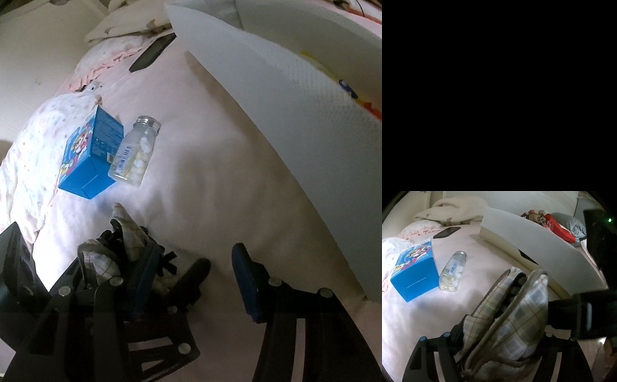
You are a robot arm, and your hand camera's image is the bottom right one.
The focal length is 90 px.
Is the point at (547, 247) nearer to the point the photo was taken from than the bed @ (426, 323)? Answer in JSON.
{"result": false}

Could you tell me how far apart the bed @ (426, 323) and the point at (532, 336) really are, in meters? No need to be exact. Answer in JSON.
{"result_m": 0.13}

The point at (538, 229) — depth, in meters? No need to be exact. Answer in JSON.
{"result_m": 0.11}

What distance is the point at (532, 336) from the camera at, in meters? No need to be exact. Answer in JSON.
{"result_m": 0.06}

Which one is more distant from the lens: the point at (440, 281) or the point at (550, 294)? Answer in JSON.
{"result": "point at (550, 294)"}

When you look at this picture and think about how far things are from the camera, which would you say is nearer, the point at (449, 249) or the point at (520, 231)? Answer in JSON.
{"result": "point at (520, 231)"}

